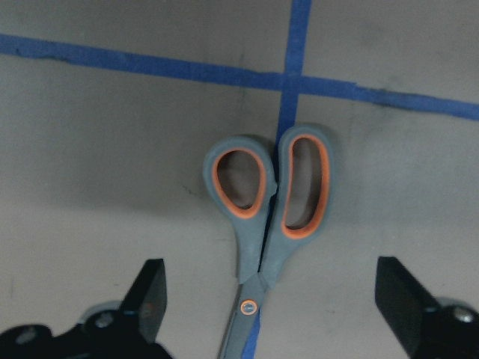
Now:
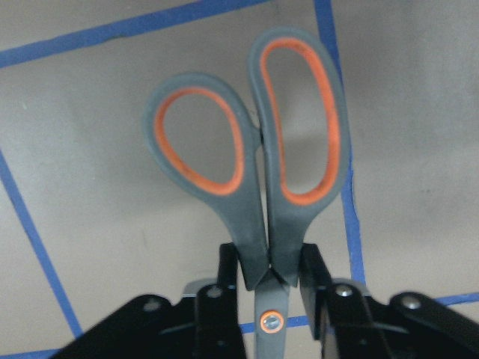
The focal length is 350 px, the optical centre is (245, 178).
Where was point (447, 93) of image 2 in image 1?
[376, 228]
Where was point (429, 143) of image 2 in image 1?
[348, 270]
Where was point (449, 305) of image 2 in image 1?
out of view
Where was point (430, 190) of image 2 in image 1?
[336, 313]
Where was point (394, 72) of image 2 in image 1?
[336, 195]
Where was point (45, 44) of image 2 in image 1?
out of view
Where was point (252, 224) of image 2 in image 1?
moved
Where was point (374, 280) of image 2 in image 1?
out of view
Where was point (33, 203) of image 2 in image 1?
out of view
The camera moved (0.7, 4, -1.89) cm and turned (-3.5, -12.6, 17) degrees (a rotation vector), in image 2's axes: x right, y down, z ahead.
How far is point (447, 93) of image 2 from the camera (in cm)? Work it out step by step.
In image 1: (376, 228)
Lens distortion: small
Without the rotation = (376, 228) rotated by (3.5, 12.6, -17) degrees = (479, 154)
Shift in y = 154 - 93 = 61 px
Pixels from centre = 154 - 178 = -24 px
Depth = (focal length × move down - pixels from centre × move ahead) / shift = (350 × 4 - (-24) × (-1.89)) / 61 = (1400 - 45.36) / 61 = 1354.64 / 61 = 22.2 cm
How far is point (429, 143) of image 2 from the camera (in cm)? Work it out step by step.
In image 1: (348, 270)
Lens distortion: small
Without the rotation = (348, 270) rotated by (3.5, 12.6, -17) degrees = (458, 207)
Shift in y = 207 - 143 = 64 px
Pixels from centre = 207 - 178 = 29 px
Depth = (focal length × move down - pixels from centre × move ahead) / shift = (350 × 4 - 29 × (-1.89)) / 64 = (1400 - (-54.81)) / 64 = 1454.81 / 64 = 22.7 cm
